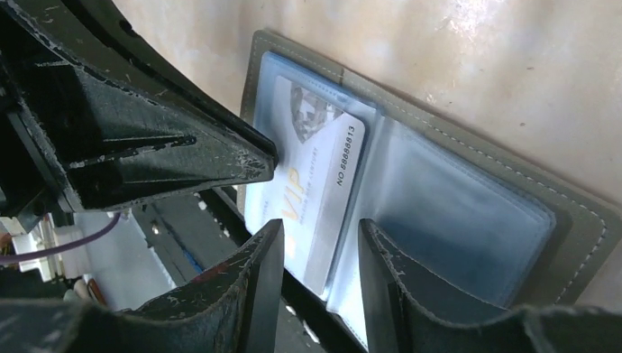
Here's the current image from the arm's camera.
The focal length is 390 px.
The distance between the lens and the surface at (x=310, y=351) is 8.4 in.
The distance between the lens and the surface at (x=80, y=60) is 5.3 in.
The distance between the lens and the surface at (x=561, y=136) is 3.7 in.
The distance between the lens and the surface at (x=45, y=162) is 6.0 in.
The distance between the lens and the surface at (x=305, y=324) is 8.4 in.
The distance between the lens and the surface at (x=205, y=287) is 3.3 in.
